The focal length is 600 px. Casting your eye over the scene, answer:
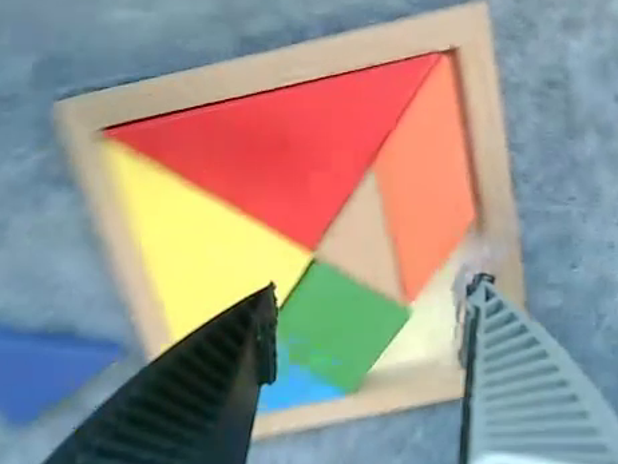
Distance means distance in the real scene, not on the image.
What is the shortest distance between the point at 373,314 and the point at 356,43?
0.266ft

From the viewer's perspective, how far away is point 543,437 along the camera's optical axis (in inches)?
3.28

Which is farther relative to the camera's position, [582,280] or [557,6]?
[582,280]

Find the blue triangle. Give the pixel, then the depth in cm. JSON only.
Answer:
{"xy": [10, 363], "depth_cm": 19.3}

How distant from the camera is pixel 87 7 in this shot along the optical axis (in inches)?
6.49

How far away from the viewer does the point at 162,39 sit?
0.17 m

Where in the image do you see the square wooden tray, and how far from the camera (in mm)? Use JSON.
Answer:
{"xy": [480, 149], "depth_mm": 171}

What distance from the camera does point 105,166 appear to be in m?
0.17

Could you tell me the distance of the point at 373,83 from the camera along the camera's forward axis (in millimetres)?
163

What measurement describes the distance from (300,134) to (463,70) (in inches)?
1.88

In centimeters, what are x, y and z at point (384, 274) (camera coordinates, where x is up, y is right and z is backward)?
(-1.3, 2.3, -18.4)

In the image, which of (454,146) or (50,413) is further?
(50,413)

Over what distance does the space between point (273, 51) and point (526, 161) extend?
0.268 ft

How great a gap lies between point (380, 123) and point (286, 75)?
29 millimetres

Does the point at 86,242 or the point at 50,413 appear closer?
the point at 86,242

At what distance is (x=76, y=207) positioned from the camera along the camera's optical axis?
18.5cm

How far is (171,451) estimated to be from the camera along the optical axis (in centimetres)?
8.6

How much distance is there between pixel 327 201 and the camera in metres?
0.17

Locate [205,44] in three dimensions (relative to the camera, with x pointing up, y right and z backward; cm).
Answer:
(5.3, -2.9, -16.8)
